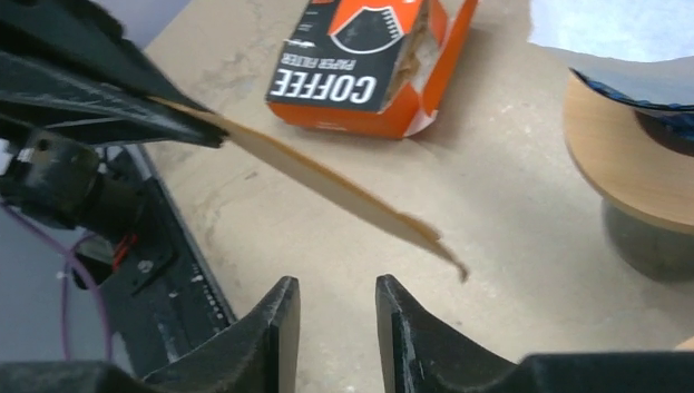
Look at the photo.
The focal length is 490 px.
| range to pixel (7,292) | 61.2 centimetres. |
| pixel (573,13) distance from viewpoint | 16.5 centimetres. |
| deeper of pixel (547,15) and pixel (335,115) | Pixel (335,115). |
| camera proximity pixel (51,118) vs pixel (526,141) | Pixel (51,118). |
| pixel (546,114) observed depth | 39.3 centimetres. |
